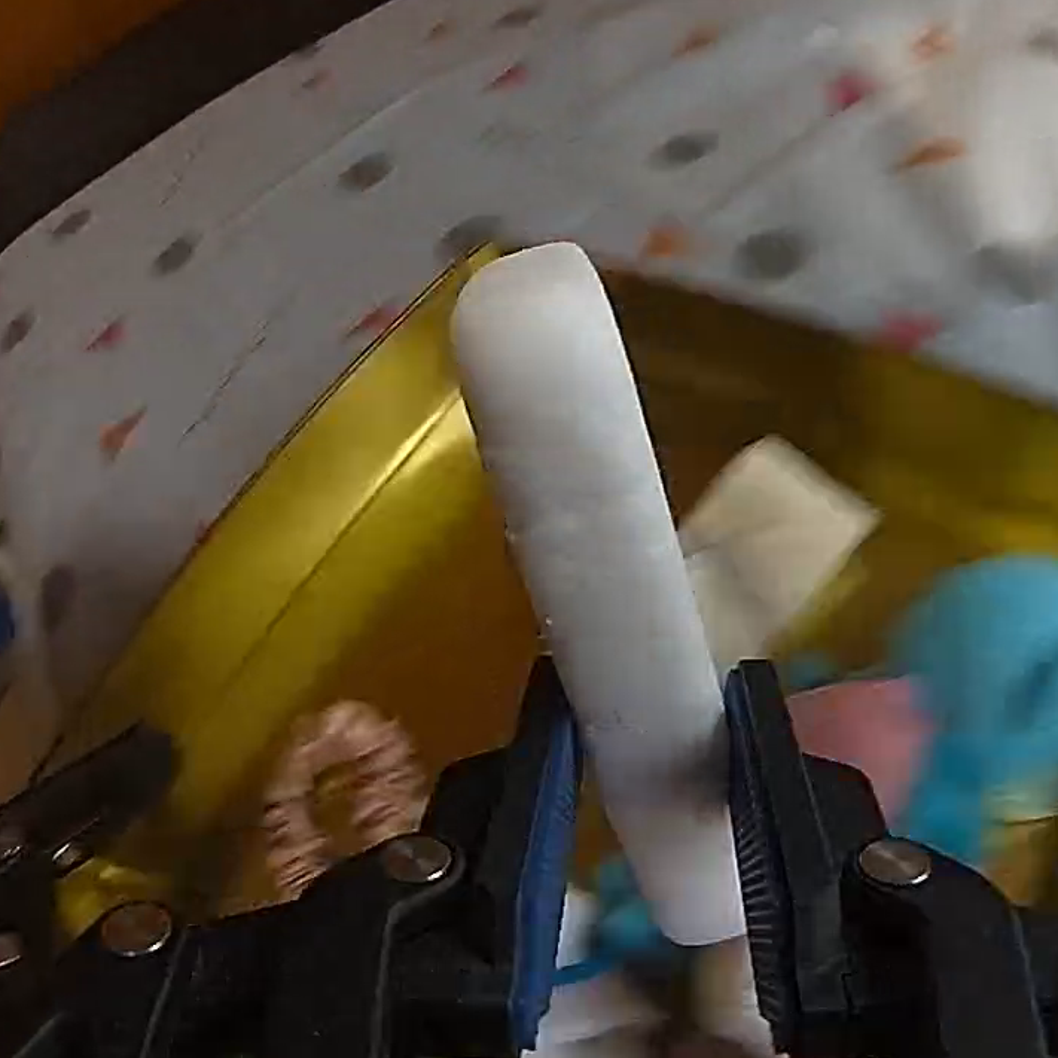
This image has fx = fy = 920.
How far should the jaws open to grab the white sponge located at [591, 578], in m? About 0.018m, judging by the image.
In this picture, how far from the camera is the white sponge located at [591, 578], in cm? 9.9cm from the camera.
